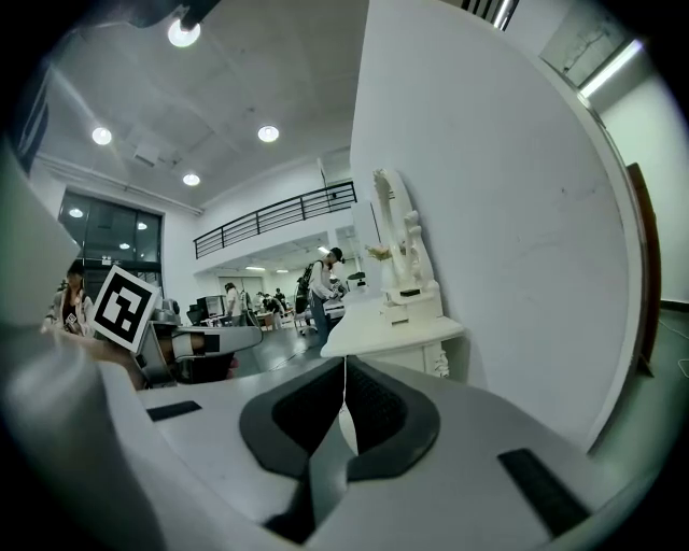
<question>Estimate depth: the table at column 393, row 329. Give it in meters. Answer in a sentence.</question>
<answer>Seen from the camera, the table at column 393, row 329 lies at a depth of 0.557 meters.</answer>
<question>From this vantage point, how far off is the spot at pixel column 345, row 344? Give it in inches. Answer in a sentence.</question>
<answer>Seen from the camera, the spot at pixel column 345, row 344 lies at a depth of 20.3 inches.</answer>
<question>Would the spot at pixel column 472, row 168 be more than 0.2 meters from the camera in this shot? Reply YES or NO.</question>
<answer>YES</answer>
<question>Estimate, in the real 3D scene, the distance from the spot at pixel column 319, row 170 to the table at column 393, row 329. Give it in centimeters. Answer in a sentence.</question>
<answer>The distance of the spot at pixel column 319, row 170 from the table at column 393, row 329 is about 521.7 centimeters.</answer>
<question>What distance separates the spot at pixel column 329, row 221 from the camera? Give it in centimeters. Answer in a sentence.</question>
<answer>Relative to the camera, the spot at pixel column 329, row 221 sits at a depth of 426.3 centimeters.</answer>
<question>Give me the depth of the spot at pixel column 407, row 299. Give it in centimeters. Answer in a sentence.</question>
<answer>Measured from the camera, the spot at pixel column 407, row 299 is 59.1 centimeters away.</answer>
